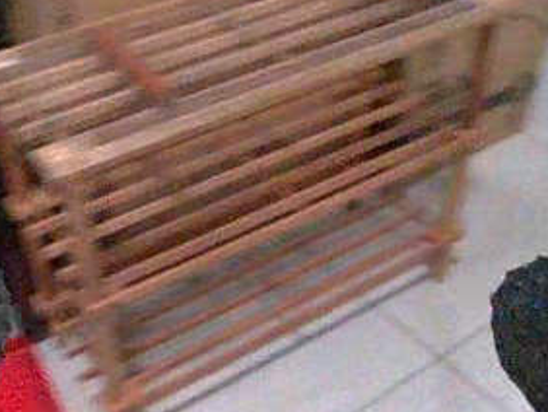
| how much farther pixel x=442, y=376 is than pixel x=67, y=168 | 13.9 inches |
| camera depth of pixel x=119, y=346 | 39.9 inches |
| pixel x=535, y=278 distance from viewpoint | 4.0 inches |
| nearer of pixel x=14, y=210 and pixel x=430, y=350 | pixel x=14, y=210 |
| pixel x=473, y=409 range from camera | 38.9 inches |
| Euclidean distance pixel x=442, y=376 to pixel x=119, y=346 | 16.4 inches |
